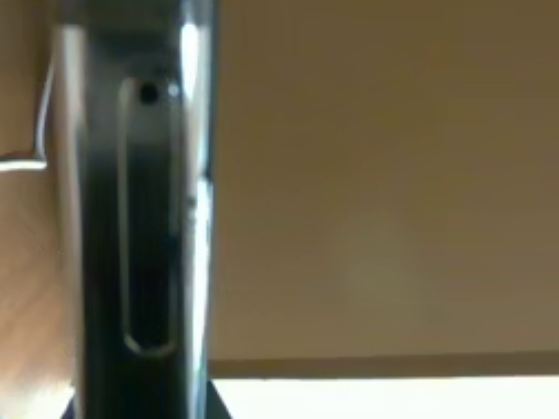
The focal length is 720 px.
[INFO] camera-to-pixel (529, 16) distance: 0.91 meters
[INFO] depth of pixel (500, 134): 0.93 meters
[INFO] depth at pixel (495, 202): 0.94 meters
[INFO] straight-line distance pixel (529, 16) to pixel (276, 54): 0.31 meters
[INFO] pixel (276, 54) camera range: 0.89 meters
[INFO] pixel (460, 174) z distance from camera: 0.93 meters
[INFO] pixel (544, 213) / pixel (500, 134) distance: 0.11 meters
[INFO] depth at pixel (389, 45): 0.90 meters
